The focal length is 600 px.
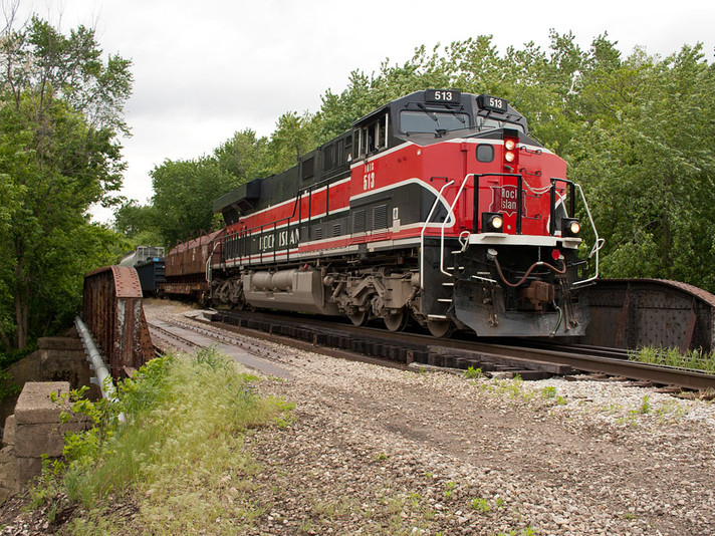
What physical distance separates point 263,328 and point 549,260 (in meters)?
7.73

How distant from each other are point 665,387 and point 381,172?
557 cm

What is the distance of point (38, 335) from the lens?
62.8 ft

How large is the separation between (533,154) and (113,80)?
74.2 feet

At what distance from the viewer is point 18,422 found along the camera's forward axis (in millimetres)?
5394

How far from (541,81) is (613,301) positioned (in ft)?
94.5

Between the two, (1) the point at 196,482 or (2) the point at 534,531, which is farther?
(1) the point at 196,482

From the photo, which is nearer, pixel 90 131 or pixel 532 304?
pixel 532 304

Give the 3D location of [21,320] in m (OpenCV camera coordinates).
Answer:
(-9.97, 1.57, 18.00)

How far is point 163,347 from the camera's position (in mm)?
10312

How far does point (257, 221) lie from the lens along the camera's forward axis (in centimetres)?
1777

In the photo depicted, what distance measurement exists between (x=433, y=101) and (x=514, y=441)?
660 centimetres

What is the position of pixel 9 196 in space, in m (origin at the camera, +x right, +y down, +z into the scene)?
(-7.81, -1.61, 13.62)

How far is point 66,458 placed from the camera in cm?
535

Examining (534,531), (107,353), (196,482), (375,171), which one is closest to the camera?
(534,531)

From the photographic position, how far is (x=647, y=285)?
9.35m

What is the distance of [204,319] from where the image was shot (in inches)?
729

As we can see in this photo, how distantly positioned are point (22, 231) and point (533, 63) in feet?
117

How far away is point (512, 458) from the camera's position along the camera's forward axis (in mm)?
4248

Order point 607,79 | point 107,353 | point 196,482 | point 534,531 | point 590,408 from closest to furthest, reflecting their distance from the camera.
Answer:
1. point 534,531
2. point 196,482
3. point 590,408
4. point 107,353
5. point 607,79

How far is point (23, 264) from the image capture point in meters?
17.2

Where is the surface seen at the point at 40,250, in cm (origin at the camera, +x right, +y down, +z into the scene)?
(-911, -51, 1742)

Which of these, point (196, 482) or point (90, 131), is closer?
point (196, 482)
